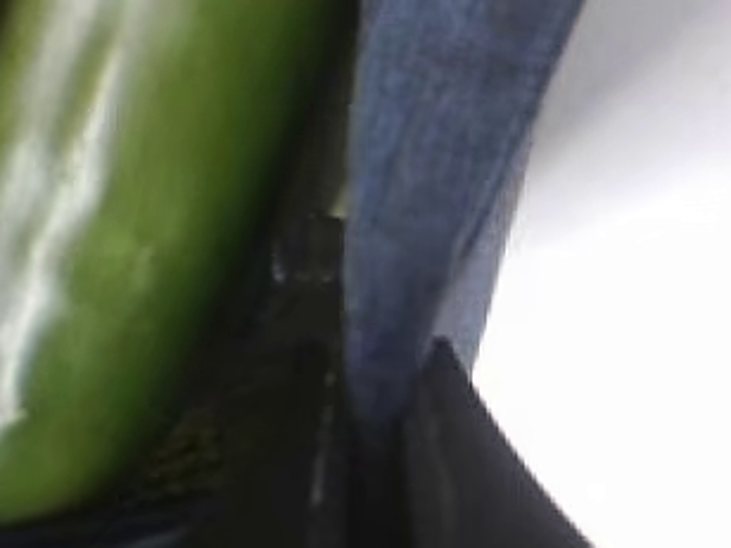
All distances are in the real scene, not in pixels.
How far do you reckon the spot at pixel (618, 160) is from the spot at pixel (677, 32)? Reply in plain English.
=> A string stretched from the spot at pixel (618, 160) to the spot at pixel (677, 32) would measure 31 mm.
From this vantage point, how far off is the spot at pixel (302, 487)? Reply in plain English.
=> The range from the camera to the spot at pixel (302, 487) is 90 mm.
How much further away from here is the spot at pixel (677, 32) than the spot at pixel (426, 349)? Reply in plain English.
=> How much farther the spot at pixel (677, 32) is than the spot at pixel (426, 349) from the camera: 138 mm.
